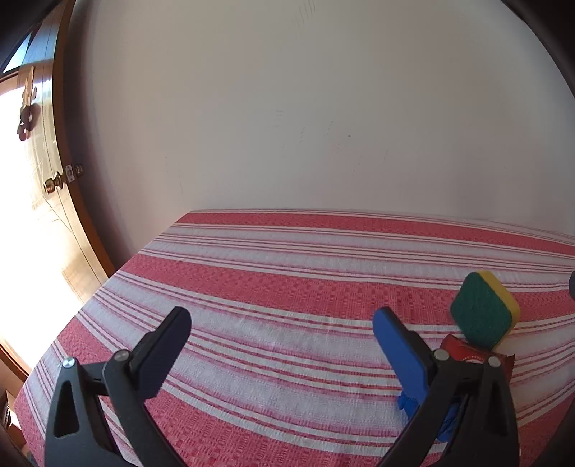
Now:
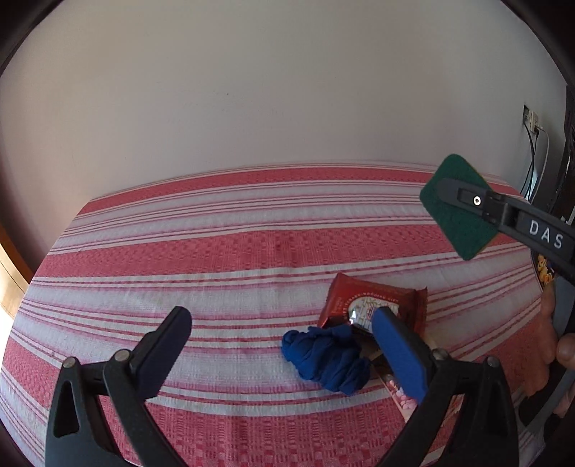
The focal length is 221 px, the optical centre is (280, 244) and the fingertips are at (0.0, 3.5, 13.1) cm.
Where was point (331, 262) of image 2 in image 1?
[442, 322]
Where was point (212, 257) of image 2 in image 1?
[336, 302]
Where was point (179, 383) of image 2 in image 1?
[292, 419]
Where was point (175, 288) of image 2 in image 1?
[297, 326]
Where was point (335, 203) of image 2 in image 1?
[444, 263]
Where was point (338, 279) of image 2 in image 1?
[447, 339]
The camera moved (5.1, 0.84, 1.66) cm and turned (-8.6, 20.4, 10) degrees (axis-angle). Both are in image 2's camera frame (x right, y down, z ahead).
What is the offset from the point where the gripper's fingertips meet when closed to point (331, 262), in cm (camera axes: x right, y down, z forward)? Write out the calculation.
In image 1: (442, 322)
Lens distortion: too large to triangulate
Depth by eye: about 19.7 cm
Right of the camera = (x - centre x) * depth / focal length = (331 - 280) * 19.7 / 221 = 4.5 cm
Down from the camera = (y - centre y) * depth / focal length = (262 - 244) * 19.7 / 221 = 1.6 cm
Offset = (right, down, depth) - fingertips = (4.5, 1.6, 19.7) - (0.0, 3.5, 13.1) = (4.5, -1.9, 6.6) cm
Between the fingers? no
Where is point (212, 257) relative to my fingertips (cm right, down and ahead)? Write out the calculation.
In image 1: (336, 302)
Lens distortion: too large to triangulate
Depth by eye: about 20.8 cm
Right of the camera: about -6.7 cm
Down from the camera: about 1.3 cm
Offset = (right, down, depth) - fingertips = (-6.7, 1.3, 20.8) - (0.0, 3.5, 13.1) = (-6.7, -2.2, 7.7) cm
Between the fingers? no
